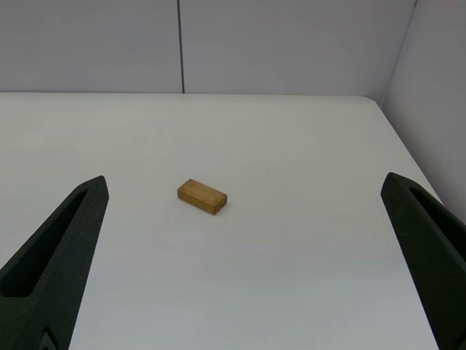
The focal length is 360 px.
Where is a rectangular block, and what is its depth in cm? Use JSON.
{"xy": [208, 199], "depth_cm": 43.6}
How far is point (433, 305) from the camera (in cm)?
9.3
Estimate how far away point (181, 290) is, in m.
0.355
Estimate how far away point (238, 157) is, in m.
0.540
